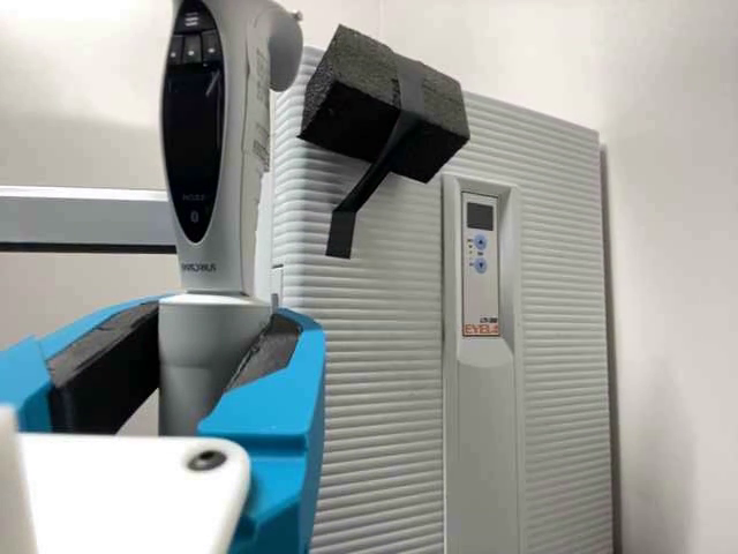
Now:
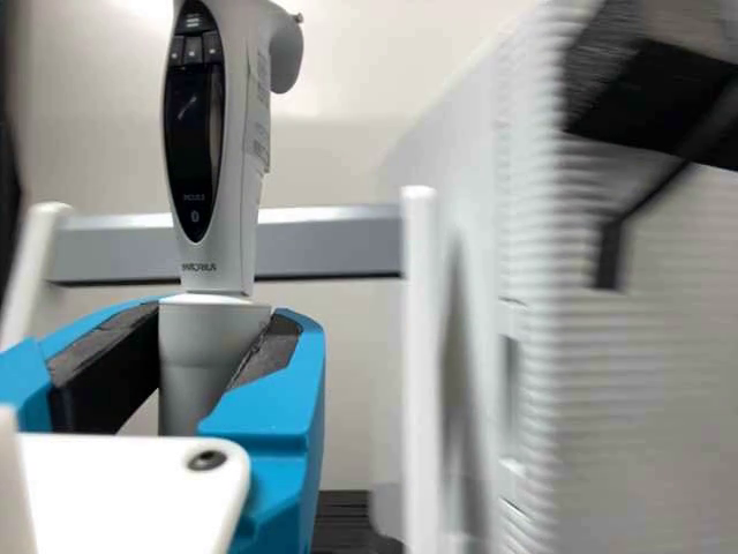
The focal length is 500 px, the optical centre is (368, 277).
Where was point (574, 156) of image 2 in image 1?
[315, 160]
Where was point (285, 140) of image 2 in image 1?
[108, 143]
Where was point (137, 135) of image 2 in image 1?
out of view
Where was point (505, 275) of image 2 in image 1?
[274, 247]
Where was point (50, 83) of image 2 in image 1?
out of view
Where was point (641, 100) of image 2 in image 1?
[346, 123]
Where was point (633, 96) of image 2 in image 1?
[340, 120]
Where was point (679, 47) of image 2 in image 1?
[360, 91]
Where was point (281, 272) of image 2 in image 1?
[81, 244]
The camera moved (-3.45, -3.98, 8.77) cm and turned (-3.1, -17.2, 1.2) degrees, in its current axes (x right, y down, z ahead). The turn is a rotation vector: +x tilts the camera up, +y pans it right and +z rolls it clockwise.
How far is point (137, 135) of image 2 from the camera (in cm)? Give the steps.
Match in image 1: out of view, so can't triangulate
Estimated depth ~ 107.5 cm
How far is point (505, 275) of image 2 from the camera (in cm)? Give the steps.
Match in image 1: (274, 247)
Lens distortion: small
Without the rotation = (274, 247) rotated by (3.1, 17.2, -1.2) degrees = (424, 220)
Disparity in x = 424 - 505 = -81 px
Pixels from centre = 424 - 368 = 56 px
Depth = (focal length * move right - pixels from centre * move ahead) / disparity = (500 * (-3.45) - 56 * 8.77) / (-81) = (-1725 - 491.12) / (-81) = -2216.12 / (-81) = 27.4 cm
